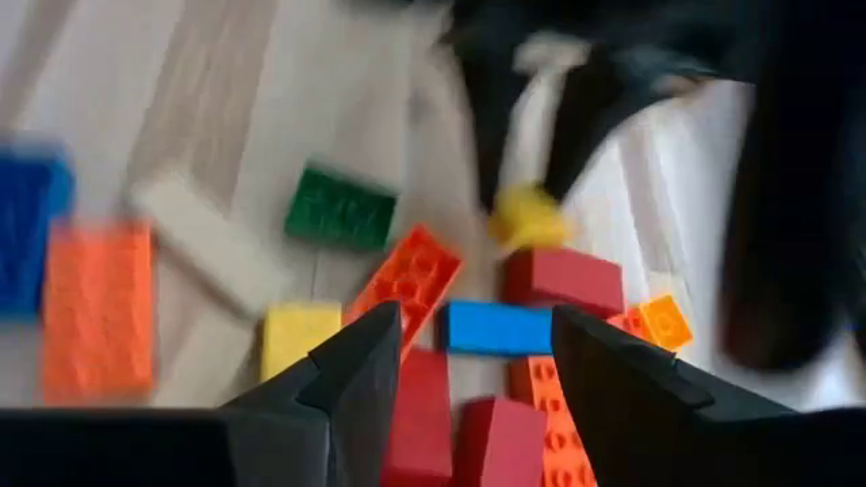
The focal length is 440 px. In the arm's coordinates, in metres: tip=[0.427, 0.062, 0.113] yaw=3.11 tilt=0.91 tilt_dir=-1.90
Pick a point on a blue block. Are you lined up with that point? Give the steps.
Blue block: pixel (489, 329)
Where the gripper would land if it went straight down: (375, 396)
Offset right in the picture: about 0.052 m
Offset up in the picture: about 0.034 m
Picture right, in the arm's axes = (cos(yaw), sin(yaw)) = (cos(3.11), sin(3.11)) = (-1.000, 0.032)
Picture up, in the arm's axes = (-sin(yaw), cos(yaw)) = (-0.032, -1.000)
Move = offset right * picture right + offset up * picture up = 0.052 * (-1.000, 0.032) + 0.034 * (-0.032, -1.000) = (-0.053, -0.032) m
New position = tip + move = (0.427, 0.062) + (-0.053, -0.032) = (0.374, 0.030) m
Length of the move = sqrt((-0.053)^2 + (-0.032)^2) = 0.062 m
Lined up (within 0.02 m)? 0.062 >= 0.02, so no
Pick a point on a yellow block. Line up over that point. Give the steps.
Yellow block: pixel (302, 323)
Where the gripper would land if it went straight down: (375, 396)
Offset right in the picture: about -0.039 m
Offset up in the picture: about 0.021 m
Picture right, in the arm's axes = (cos(yaw), sin(yaw)) = (cos(3.11), sin(3.11)) = (-1.000, 0.032)
Picture up, in the arm's axes = (-sin(yaw), cos(yaw)) = (-0.032, -1.000)
Move = offset right * picture right + offset up * picture up = -0.039 * (-1.000, 0.032) + 0.021 * (-0.032, -1.000) = (0.038, -0.022) m
New position = tip + move = (0.427, 0.062) + (0.038, -0.022) = (0.465, 0.040) m
Length of the move = sqrt(0.038^2 + (-0.022)^2) = 0.044 m
Already lined up (within 0.02 m)? 0.044 >= 0.02, so no
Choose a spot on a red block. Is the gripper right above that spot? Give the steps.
Red block: pixel (501, 440)
Where the gripper would land if it went straight down: (375, 396)
Offset right in the picture: about 0.049 m
Offset up in the picture: about -0.018 m
Picture right, in the arm's axes = (cos(yaw), sin(yaw)) = (cos(3.11), sin(3.11)) = (-1.000, 0.032)
Picture up, in the arm's axes = (-sin(yaw), cos(yaw)) = (-0.032, -1.000)
Move = offset right * picture right + offset up * picture up = 0.049 * (-1.000, 0.032) + (-0.018) * (-0.032, -1.000) = (-0.048, 0.020) m
New position = tip + move = (0.427, 0.062) + (-0.048, 0.020) = (0.379, 0.082) m
Length of the move = sqrt((-0.048)^2 + 0.020^2) = 0.052 m
Lined up (within 0.02 m)? 0.052 >= 0.02, so no
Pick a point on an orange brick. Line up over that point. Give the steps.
Orange brick: pixel (98, 313)
Where the gripper would land if it went straight down: (375, 396)
Offset right in the picture: about -0.110 m
Offset up in the picture: about 0.018 m
Picture right, in the arm's axes = (cos(yaw), sin(yaw)) = (cos(3.11), sin(3.11)) = (-1.000, 0.032)
Picture up, in the arm's axes = (-sin(yaw), cos(yaw)) = (-0.032, -1.000)
Move = offset right * picture right + offset up * picture up = -0.110 * (-1.000, 0.032) + 0.018 * (-0.032, -1.000) = (0.109, -0.022) m
New position = tip + move = (0.427, 0.062) + (0.109, -0.022) = (0.536, 0.040) m
Length of the move = sqrt(0.109^2 + (-0.022)^2) = 0.111 m
Already lined up (within 0.02 m)? 0.111 >= 0.02, so no
